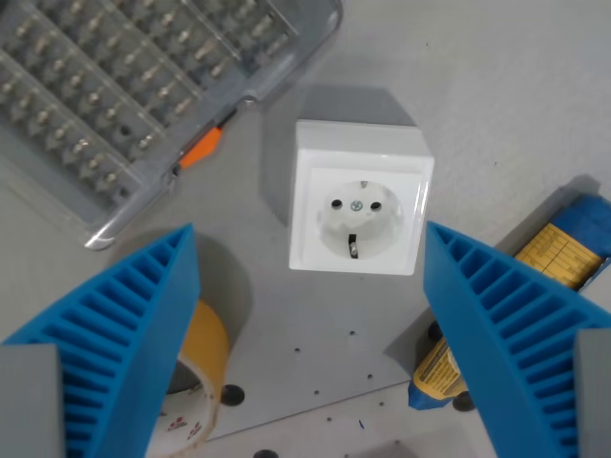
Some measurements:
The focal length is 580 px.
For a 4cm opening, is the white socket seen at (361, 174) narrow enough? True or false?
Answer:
False.
